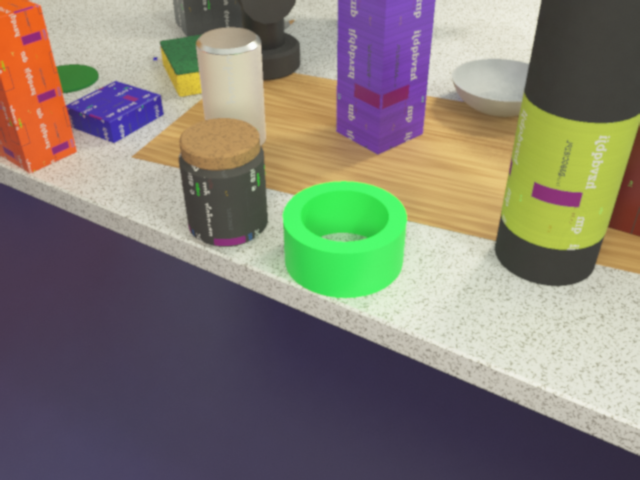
Query: Depth reading at the bowl at pixel (492, 84)?
[a] 3507 millimeters
[b] 1764 millimeters
[c] 887 millimeters
Result: c
Query: Distance of the can at pixel (232, 76) from camera < 960 millimeters?
[a] No
[b] Yes
Result: b
Query: How far off is the jar at pixel (223, 181) from whoever took this picture?
[a] 1180 millimeters
[b] 590 millimeters
[c] 2358 millimeters
Result: b
